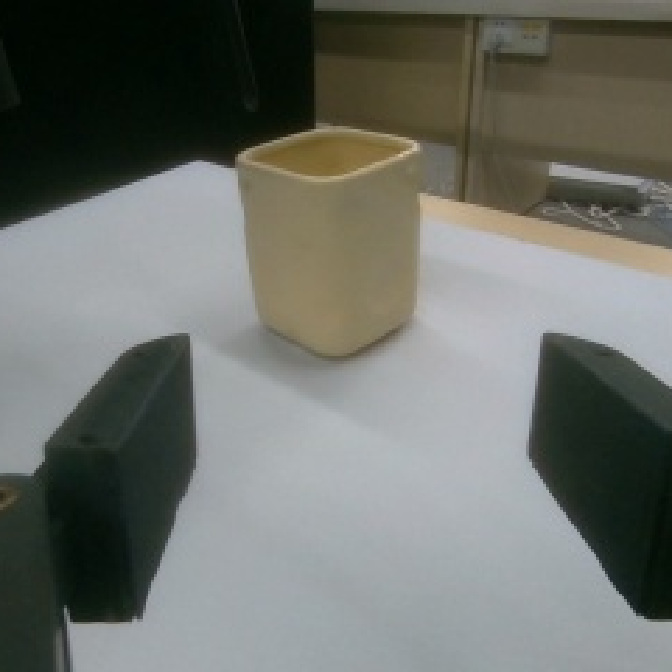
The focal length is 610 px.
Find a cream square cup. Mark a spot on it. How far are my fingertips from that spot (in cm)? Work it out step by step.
Where the fingertips would meet: at (357, 371), depth ≈ 11.2 cm
Cream square cup: at (329, 180), depth ≈ 29.1 cm
Ahead = object depth − fingertip depth = 29.1 − 11.2 = 17.9 cm
Right of the fingertips ≈ 0.0 cm
Down from the fingertips ≈ -8.1 cm
Straight-line distance = √(ahead² + right² + down²) = √(17.9² + 0.0² + (-8.1)²) = 19.6 cm
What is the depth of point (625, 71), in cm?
143.3
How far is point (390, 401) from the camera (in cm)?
32.1
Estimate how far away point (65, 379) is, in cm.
35.4
